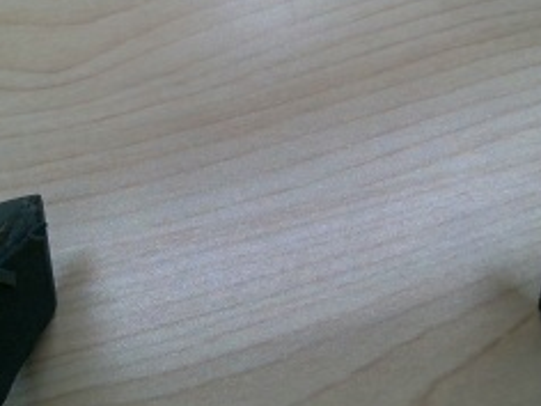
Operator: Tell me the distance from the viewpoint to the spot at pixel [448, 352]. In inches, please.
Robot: 3.7 in
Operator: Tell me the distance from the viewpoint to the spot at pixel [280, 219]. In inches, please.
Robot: 4.1 in
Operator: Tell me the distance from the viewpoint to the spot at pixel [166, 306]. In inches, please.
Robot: 3.7 in
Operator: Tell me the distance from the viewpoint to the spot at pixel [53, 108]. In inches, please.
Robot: 4.4 in
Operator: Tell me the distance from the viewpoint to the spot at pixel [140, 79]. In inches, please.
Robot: 4.6 in
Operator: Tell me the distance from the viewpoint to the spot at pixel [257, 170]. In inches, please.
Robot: 4.2 in
